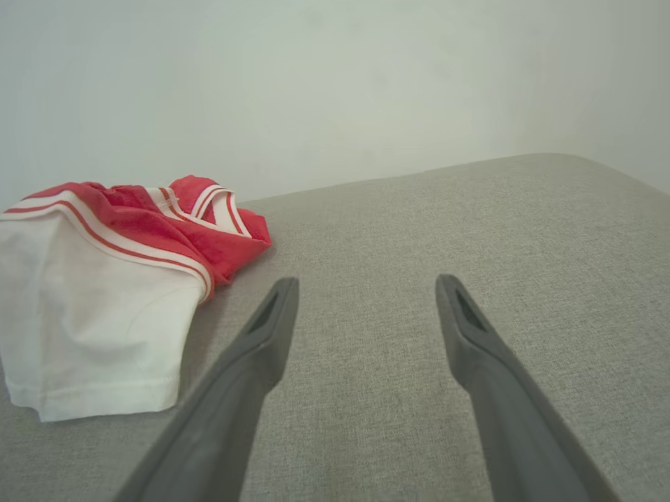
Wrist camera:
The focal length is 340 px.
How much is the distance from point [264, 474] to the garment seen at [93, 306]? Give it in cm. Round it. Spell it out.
fourteen centimetres
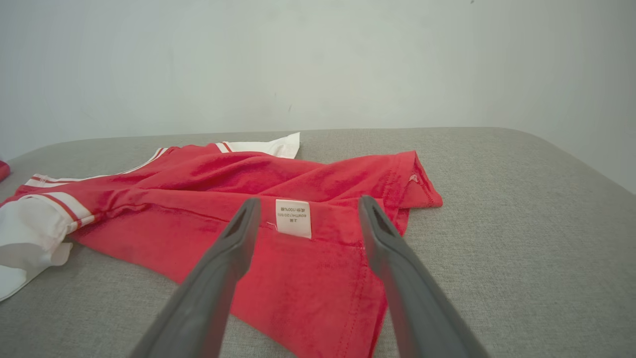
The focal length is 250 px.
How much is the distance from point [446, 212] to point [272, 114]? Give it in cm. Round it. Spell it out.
fifty-two centimetres
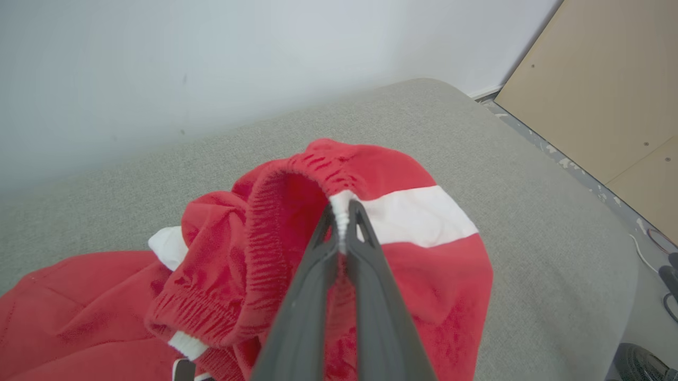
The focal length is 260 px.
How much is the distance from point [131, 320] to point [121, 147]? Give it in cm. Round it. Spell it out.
thirty-six centimetres
